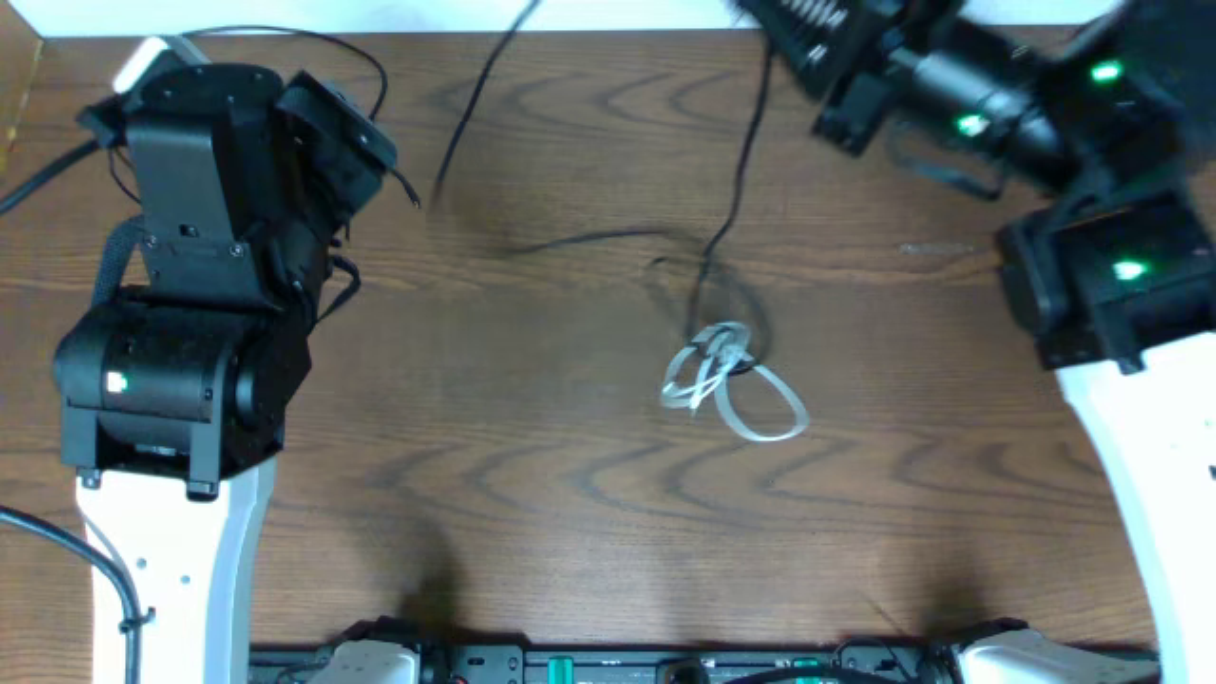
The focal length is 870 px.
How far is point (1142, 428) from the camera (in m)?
0.388
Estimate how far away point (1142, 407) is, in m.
0.386
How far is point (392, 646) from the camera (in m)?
0.684
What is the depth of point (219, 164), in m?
0.345
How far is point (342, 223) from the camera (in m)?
0.502
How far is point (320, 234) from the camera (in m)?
0.446
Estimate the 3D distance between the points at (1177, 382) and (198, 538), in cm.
42.3
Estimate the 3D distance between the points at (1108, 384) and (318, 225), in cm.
38.9
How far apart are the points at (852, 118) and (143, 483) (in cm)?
35.0
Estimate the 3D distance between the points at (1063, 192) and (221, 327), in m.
0.389
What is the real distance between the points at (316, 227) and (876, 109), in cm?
28.3
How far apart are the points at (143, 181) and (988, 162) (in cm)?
38.5
